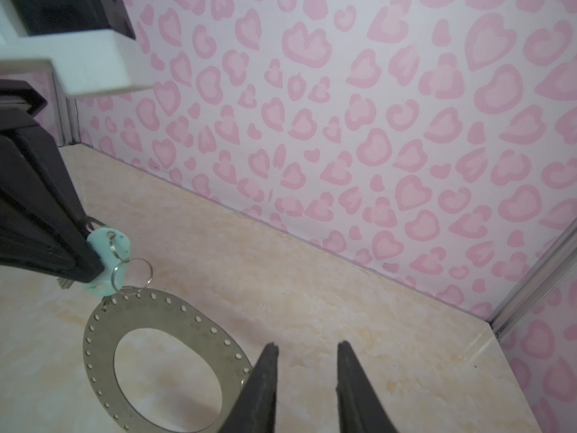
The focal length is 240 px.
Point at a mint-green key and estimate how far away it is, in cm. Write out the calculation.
Position in the image: (108, 248)
Endpoints: (105, 296), (109, 227)
Size in pixels = sqrt((109 - 105)^2 + (296 - 227)^2) = 69 px
Actual size: about 4.4 cm
Distance from the camera = focal length * actual size / size in pixels = 240 * 4.4 / 69 = 15.3 cm
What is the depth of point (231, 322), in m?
0.361
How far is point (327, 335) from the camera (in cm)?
39.4
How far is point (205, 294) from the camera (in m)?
0.389
